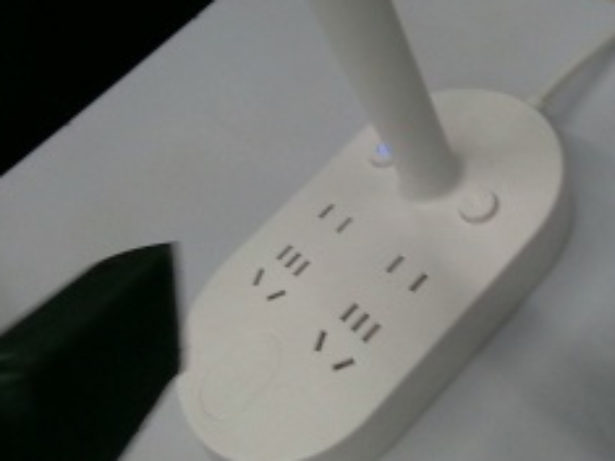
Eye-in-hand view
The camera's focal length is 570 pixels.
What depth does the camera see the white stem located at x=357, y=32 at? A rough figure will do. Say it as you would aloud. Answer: Sixteen centimetres.
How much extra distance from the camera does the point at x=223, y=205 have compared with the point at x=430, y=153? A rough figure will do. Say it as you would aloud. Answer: Twelve centimetres.
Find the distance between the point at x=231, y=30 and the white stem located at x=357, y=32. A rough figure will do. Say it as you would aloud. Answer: Twenty-nine centimetres.
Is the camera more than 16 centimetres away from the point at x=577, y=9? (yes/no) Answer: Yes.
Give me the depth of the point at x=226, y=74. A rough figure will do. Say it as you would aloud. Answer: Forty centimetres.
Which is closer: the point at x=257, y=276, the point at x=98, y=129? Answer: The point at x=257, y=276.
